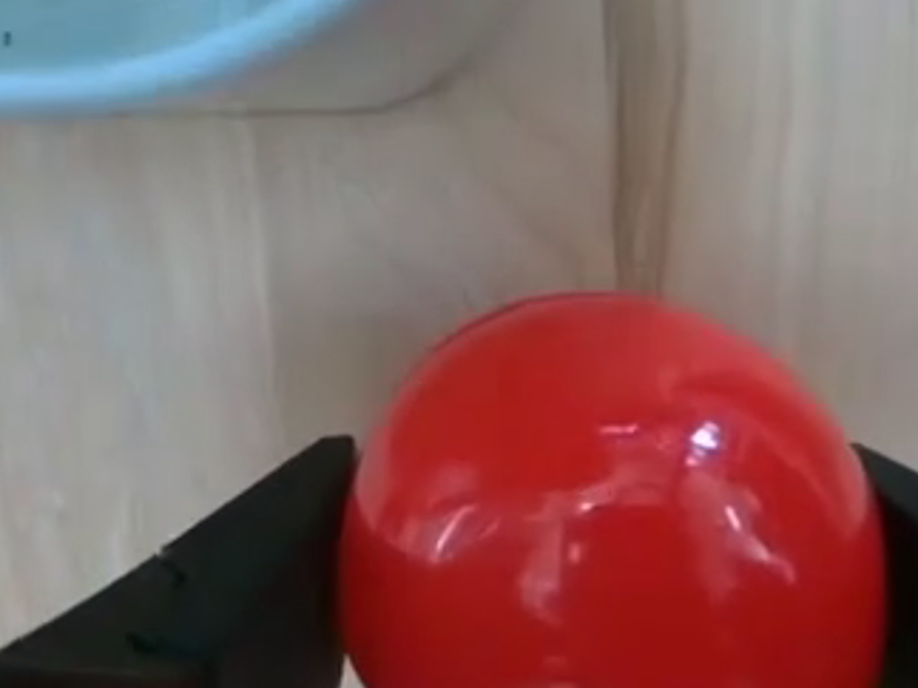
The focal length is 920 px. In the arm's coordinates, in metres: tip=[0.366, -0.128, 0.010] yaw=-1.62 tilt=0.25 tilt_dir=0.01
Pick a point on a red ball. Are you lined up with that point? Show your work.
Red ball: pixel (603, 558)
Where the gripper would land: (612, 493)
Offset right in the picture ≈ -0.002 m
Offset up in the picture ≈ 0.004 m
Picture right, in the arm's axes = (cos(yaw), sin(yaw)) = (cos(-1.62), sin(-1.62)) = (-0.049, -0.999)
Picture up, in the arm's axes = (-sin(yaw), cos(yaw)) = (0.999, -0.049)
Move = offset right × picture right + offset up × picture up = -0.002 × (-0.049, -0.999) + 0.004 × (0.999, -0.049) = (0.004, 0.002) m
New position = tip + move = (0.366, -0.128) + (0.004, 0.002) = (0.370, -0.126) m
Length of the move = √(0.004² + 0.002²) = 0.004 m
Lined up (within 0.02 m)? 0.004 < 0.02, so yes
